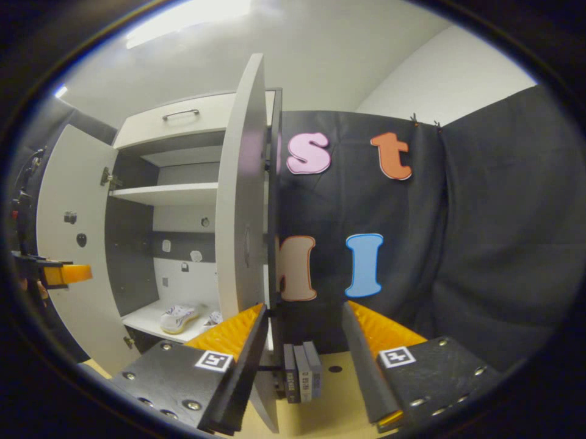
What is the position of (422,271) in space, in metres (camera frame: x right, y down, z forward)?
(0.542, 0.248, 0.673)

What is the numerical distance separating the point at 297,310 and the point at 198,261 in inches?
16.96

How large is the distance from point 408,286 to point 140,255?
41.15 inches

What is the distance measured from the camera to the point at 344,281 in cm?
68.8

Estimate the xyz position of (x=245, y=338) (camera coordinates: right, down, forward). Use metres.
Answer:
(-0.028, 0.076, 0.091)

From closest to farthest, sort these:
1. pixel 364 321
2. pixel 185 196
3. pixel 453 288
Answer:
pixel 364 321 < pixel 185 196 < pixel 453 288

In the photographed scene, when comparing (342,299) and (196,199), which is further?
(342,299)

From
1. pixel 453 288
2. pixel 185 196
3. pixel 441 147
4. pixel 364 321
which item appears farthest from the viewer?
pixel 441 147

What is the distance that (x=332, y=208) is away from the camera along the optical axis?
72.4cm

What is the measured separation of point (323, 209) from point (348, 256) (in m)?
0.221

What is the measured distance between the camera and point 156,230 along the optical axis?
0.646m

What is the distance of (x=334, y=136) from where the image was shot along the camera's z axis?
2.564 ft

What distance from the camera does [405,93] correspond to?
109.9 cm

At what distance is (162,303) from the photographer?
594mm

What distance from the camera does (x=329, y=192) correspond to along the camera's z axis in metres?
0.737

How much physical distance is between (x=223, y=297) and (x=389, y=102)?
1954mm

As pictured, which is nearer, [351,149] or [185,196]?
[185,196]

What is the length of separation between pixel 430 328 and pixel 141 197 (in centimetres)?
131.3

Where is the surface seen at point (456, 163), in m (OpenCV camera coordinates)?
(0.783, -0.316, 0.670)

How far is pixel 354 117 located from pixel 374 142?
0.637 ft

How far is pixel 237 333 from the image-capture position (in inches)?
3.80

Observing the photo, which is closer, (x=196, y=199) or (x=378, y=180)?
(x=196, y=199)

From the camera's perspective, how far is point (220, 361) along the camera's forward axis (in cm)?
6.1
